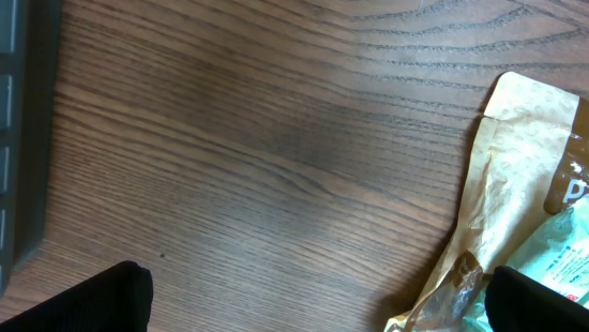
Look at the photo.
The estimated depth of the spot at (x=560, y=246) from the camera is 15 cm.
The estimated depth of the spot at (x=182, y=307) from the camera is 26 cm.
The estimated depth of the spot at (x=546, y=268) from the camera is 16 cm.
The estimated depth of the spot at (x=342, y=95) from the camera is 20 cm.
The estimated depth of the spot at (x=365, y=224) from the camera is 22 cm.
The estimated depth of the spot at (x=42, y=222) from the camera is 24 cm.
